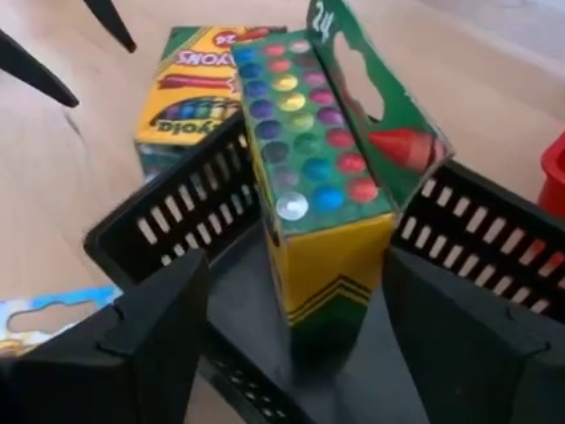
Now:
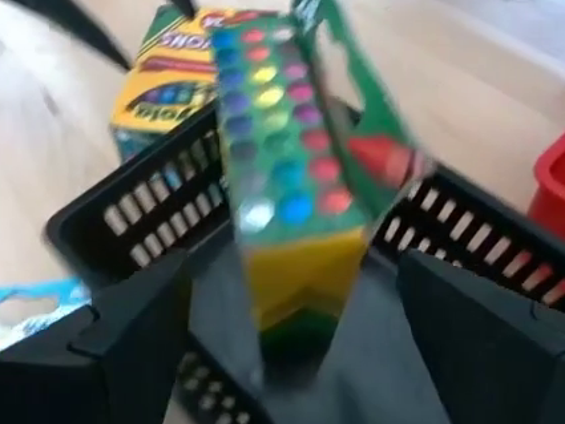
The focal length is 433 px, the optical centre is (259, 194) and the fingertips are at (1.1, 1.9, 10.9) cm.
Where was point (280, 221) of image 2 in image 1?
[314, 211]
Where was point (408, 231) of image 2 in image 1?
[425, 229]
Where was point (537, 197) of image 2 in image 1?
[546, 189]
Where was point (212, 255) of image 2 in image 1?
[233, 262]
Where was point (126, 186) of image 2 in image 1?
[158, 197]
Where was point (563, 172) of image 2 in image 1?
out of view
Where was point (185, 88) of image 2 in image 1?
[204, 102]
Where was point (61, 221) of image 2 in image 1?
[101, 232]
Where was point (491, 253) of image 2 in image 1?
[506, 244]
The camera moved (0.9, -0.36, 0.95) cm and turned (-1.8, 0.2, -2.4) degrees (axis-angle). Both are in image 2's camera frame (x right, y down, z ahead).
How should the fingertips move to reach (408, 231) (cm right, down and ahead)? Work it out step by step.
In image 1: (425, 229)
Lens distortion: small
Without the rotation = (425, 229) rotated by (1.8, -0.2, 2.4) degrees = (422, 222)
Disparity in x = 422 − 408 = 14 px
Pixels from centre = 422 − 259 = 163 px
Depth = (focal length × move right − pixels from centre × move ahead) / disparity = (433 × 0.9 − 163 × 0.95) / 14 = (389.7 − 154.85) / 14 = 234.85 / 14 = 16.8 cm
Right of the camera = (x − centre x) × depth / focal length = (408 − 259) × 16.8 / 433 = 5.8 cm
Down from the camera = (y − centre y) × depth / focal length = (231 − 194) × 16.8 / 433 = 1.4 cm
From the fingertips = (right, down, depth) − fingertips = (5.8, 1.4, 16.8) − (1.1, 1.9, 10.9) = (4.7, -0.5, 5.9) cm
Between the fingers? no
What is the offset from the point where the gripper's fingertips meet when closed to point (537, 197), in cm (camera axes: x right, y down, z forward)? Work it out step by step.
In image 1: (546, 189)
Lens distortion: small
Without the rotation = (546, 189) rotated by (1.8, -0.2, 2.4) degrees = (544, 187)
Disparity in y = 187 − 197 = -10 px
Pixels from centre = 187 − 194 = -7 px
Depth = (focal length × move down − pixels from centre × move ahead) / disparity = (433 × (-0.36) − (-7) × 0.95) / (-10) = (-155.88 − (-6.65)) / (-10) = -149.23 / (-10) = 14.9 cm
Right of the camera = (x − centre x) × depth / focal length = (537 − 259) × 14.9 / 433 = 9.6 cm
Down from the camera = (y − centre y) × depth / focal length = (197 − 194) × 14.9 / 433 = 0.1 cm
From the fingertips = (right, down, depth) − fingertips = (9.6, 0.1, 14.9) − (1.1, 1.9, 10.9) = (8.5, -1.8, 4.0) cm
Between the fingers? no
